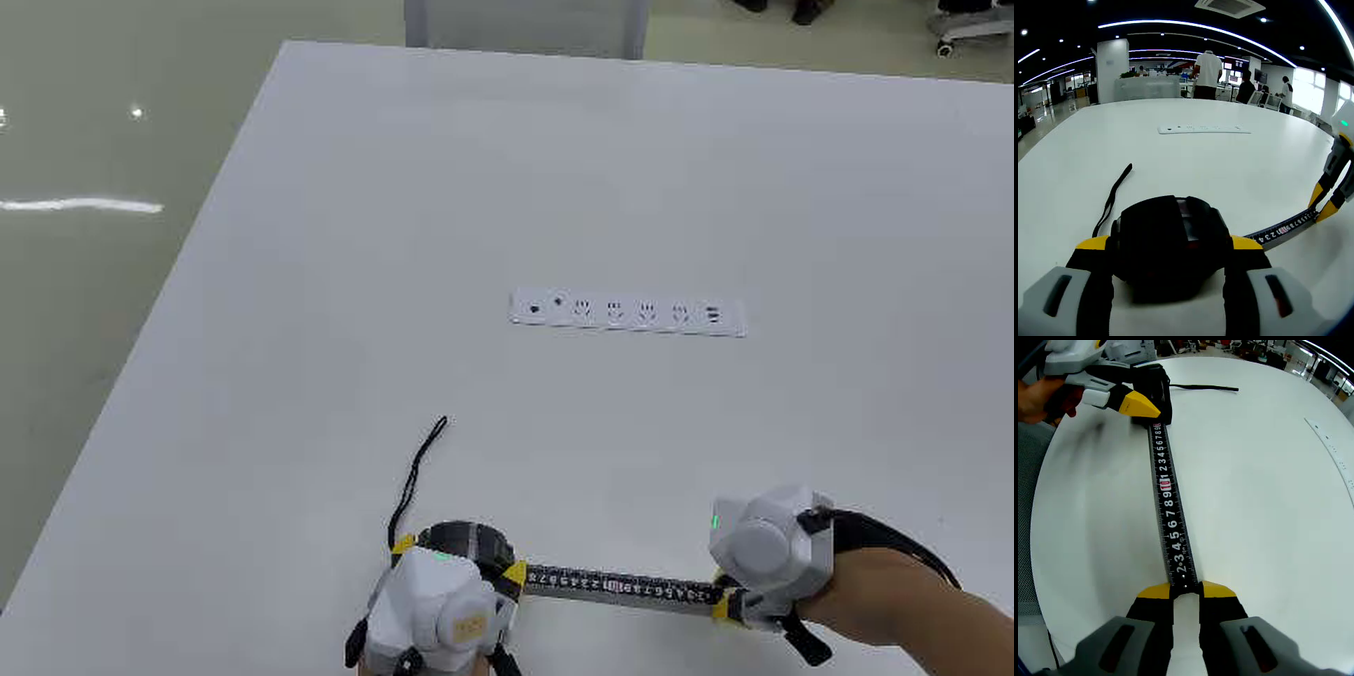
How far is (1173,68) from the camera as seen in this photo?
192.87 inches

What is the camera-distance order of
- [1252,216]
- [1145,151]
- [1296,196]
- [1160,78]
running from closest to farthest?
[1252,216] → [1296,196] → [1145,151] → [1160,78]

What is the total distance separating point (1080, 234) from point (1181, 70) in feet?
19.46

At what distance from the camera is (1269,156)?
0.32 m

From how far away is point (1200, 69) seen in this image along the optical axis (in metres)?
2.22

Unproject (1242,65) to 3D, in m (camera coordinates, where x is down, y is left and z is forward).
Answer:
(-2.356, -1.374, 2.594)

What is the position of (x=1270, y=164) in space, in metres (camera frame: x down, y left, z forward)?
(-0.009, -0.193, 0.294)

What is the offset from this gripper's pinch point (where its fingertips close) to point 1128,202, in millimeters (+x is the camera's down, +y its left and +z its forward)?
(-14, 70, 64)

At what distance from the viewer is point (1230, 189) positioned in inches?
8.58

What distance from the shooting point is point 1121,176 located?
20.9cm

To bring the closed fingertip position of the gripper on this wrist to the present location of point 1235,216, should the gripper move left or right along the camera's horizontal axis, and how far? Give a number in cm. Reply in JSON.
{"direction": "right", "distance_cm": 7.1}

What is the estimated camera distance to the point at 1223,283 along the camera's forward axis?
0.10 metres

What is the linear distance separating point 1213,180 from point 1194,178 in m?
0.03

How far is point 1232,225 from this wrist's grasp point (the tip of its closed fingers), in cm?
8.1

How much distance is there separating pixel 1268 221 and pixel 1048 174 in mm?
394

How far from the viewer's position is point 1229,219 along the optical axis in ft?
0.56

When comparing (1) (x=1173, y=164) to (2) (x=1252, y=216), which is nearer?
(2) (x=1252, y=216)

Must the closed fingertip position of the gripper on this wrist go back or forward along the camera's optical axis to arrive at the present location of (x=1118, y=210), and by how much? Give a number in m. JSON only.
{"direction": "forward", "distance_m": 0.051}

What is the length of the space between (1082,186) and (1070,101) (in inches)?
234.36

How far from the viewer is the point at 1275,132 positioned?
50.7 centimetres

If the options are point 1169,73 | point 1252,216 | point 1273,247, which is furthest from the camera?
point 1169,73

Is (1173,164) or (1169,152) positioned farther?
(1169,152)

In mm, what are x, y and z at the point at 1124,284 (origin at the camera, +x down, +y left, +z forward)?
(108, 54, 94)

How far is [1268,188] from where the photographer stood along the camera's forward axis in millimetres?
227

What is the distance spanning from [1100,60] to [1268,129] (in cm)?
544.1

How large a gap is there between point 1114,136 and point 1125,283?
0.35 meters

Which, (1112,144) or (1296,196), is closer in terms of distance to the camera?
(1296,196)
